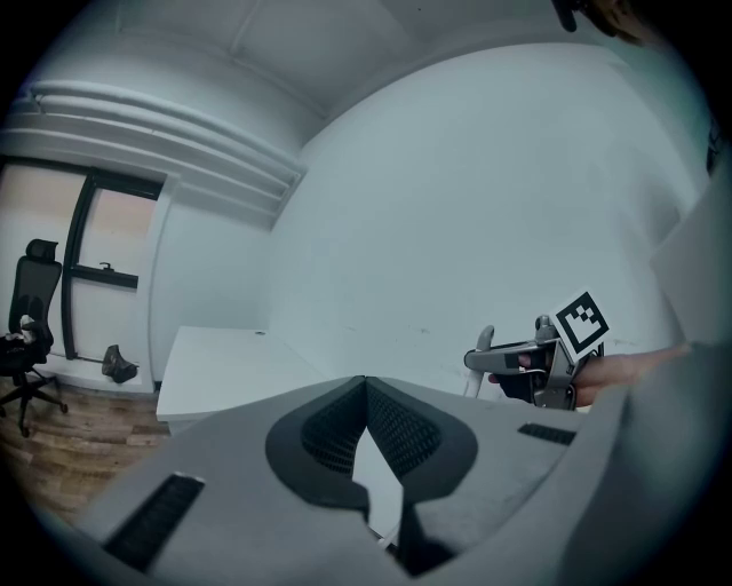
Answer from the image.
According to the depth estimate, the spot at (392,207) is 23.4in from the camera.
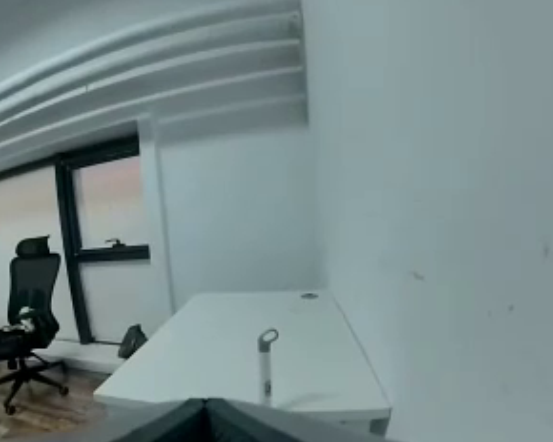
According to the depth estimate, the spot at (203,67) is 65.4in from the camera.
